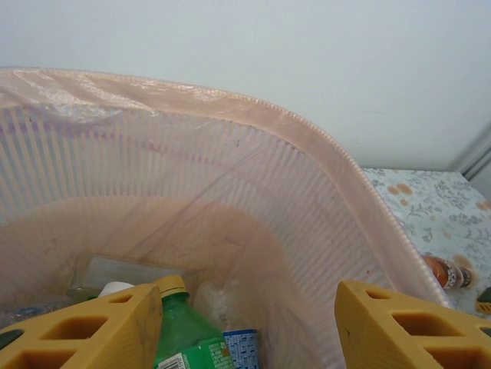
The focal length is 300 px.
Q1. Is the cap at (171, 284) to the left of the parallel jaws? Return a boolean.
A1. True

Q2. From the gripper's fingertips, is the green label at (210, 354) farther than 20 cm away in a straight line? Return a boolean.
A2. False

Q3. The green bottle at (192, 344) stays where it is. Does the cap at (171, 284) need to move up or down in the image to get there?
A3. Down.

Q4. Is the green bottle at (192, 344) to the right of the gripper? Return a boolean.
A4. False

